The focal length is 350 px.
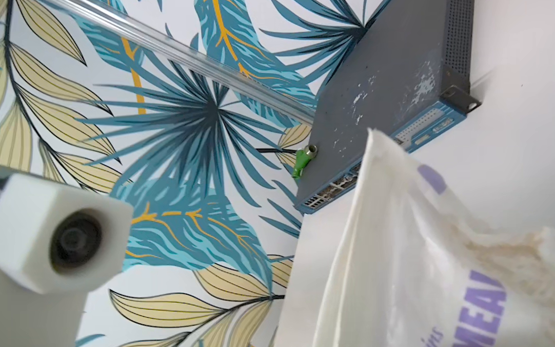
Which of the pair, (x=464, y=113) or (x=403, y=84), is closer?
(x=464, y=113)

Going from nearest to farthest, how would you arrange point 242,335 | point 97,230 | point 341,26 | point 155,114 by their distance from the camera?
point 97,230, point 341,26, point 242,335, point 155,114

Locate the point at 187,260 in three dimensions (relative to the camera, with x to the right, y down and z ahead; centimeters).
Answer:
(-19.2, 18.2, 78.4)

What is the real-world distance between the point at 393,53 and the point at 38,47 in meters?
0.71

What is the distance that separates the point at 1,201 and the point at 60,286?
0.03 m

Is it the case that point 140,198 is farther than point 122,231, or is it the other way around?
point 140,198

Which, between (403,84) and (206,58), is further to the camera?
(206,58)

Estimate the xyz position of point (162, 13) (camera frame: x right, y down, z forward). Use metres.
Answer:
(-0.239, -0.316, 0.848)

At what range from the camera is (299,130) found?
3.196ft

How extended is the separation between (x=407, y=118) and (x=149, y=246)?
1.943 ft

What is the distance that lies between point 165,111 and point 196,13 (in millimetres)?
209

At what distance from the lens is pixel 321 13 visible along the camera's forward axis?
0.70 m

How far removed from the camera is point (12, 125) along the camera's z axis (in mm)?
754

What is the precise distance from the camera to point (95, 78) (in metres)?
0.83

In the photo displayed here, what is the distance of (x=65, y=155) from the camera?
77.1 centimetres

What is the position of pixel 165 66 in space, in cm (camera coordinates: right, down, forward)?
(-25.2, -22.6, 90.1)

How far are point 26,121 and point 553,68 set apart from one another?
0.86m

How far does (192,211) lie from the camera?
818mm

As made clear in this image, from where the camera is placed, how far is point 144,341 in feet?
2.34

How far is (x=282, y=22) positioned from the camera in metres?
0.76

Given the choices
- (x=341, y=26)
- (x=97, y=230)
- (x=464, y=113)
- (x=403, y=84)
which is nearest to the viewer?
(x=97, y=230)

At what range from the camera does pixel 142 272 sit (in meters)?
0.75

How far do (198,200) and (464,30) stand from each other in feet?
2.04
